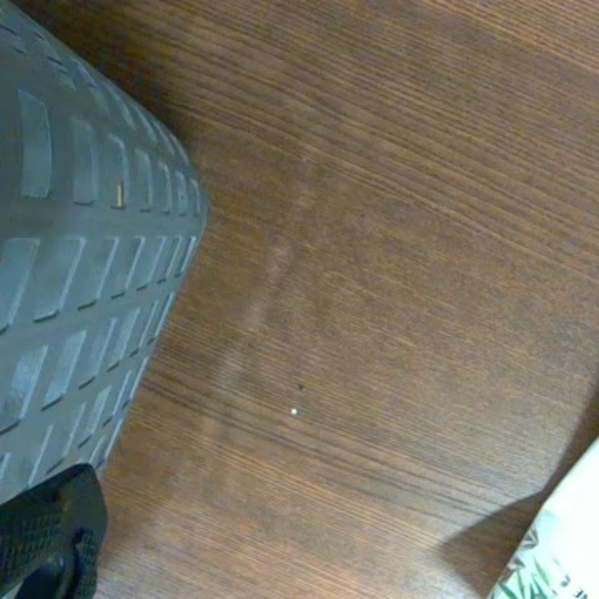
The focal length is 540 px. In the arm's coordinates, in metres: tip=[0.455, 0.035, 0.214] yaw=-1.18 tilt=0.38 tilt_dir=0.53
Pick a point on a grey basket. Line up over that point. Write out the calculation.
Grey basket: pixel (24, 202)
Spot straight below the gripper: (394, 328)
Gap right in the picture ≈ -0.082 m
Gap up in the picture ≈ 0.053 m
Picture right, in the arm's axes = (cos(yaw), sin(yaw)) = (cos(-1.18), sin(-1.18)) = (0.381, -0.925)
Picture up, in the arm's axes = (-sin(yaw), cos(yaw)) = (0.925, 0.381)
Move = gap right × picture right + gap up × picture up = -0.082 × (0.381, -0.925) + 0.053 × (0.925, 0.381) = (0.018, 0.096) m
Goal = tip + move = (0.455, 0.035) + (0.018, 0.096) = (0.473, 0.131) m
Distance to move = √(0.018² + 0.096²) = 0.098 m
Lined up to begin with (within 0.02 m)? 0.098 ≥ 0.02, so no
